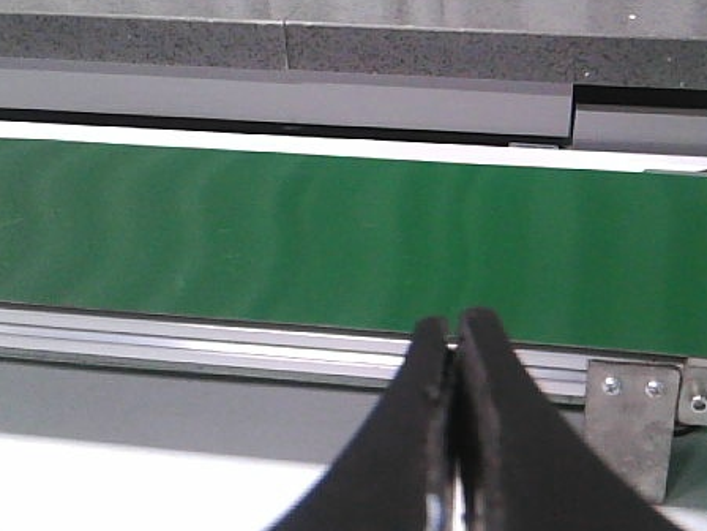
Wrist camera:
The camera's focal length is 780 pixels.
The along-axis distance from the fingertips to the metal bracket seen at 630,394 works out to 15 cm.
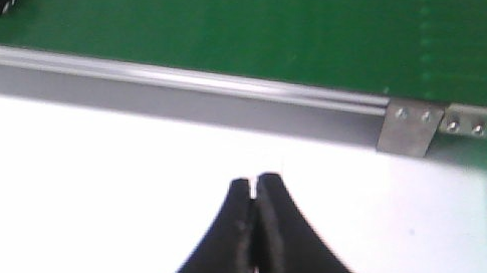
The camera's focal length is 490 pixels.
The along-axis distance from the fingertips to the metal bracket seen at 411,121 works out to 19 cm.
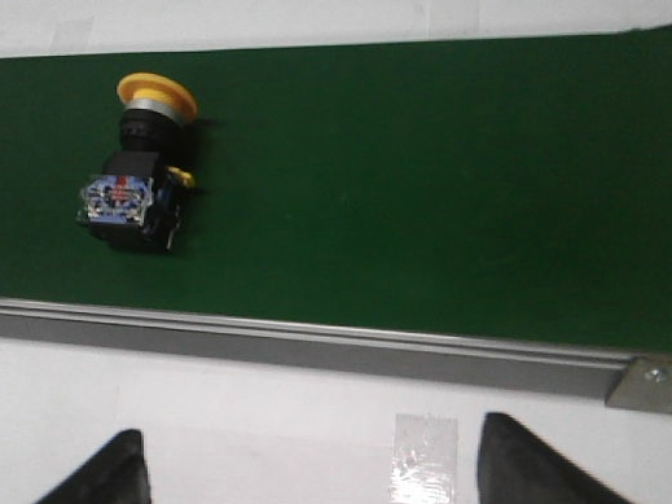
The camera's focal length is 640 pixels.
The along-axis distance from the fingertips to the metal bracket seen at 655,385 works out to 13 cm.
